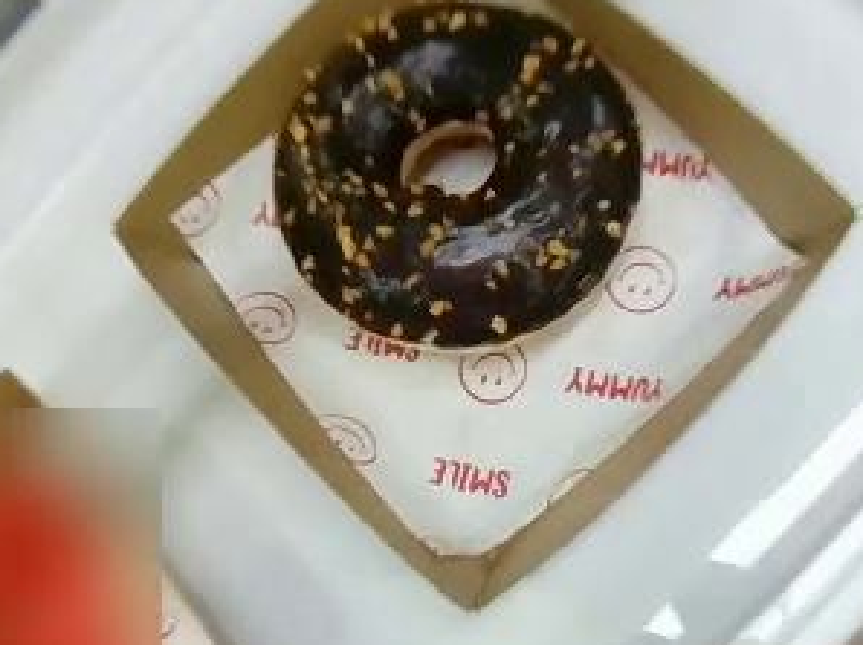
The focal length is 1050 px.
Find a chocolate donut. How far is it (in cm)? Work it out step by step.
Pixel: (424, 264)
Edge pixels: (276, 173), (638, 173)
Apparent size = 638 - 276 = 362 px
Actual size ≈ 9.1 cm
Depth = focal length * actual size / apparent size = 1050 * 9.1 / 362 = 26.4 cm
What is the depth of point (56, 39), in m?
0.297
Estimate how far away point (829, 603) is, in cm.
24.0
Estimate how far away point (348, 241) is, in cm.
25.3
